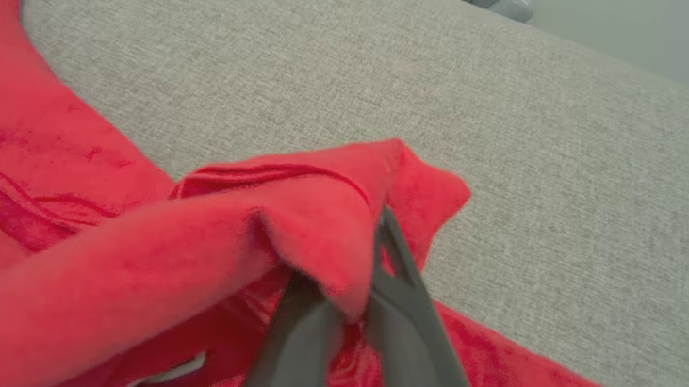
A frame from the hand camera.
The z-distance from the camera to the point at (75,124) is 15.6 cm.
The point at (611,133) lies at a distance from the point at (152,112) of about 20.2 cm.
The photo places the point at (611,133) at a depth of 21.5 cm.
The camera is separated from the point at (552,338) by 16.0 cm.
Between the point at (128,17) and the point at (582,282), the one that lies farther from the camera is the point at (128,17).
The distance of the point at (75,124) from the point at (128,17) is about 7.4 cm.
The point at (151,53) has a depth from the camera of 19.5 cm.
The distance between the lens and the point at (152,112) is 18.1 cm.
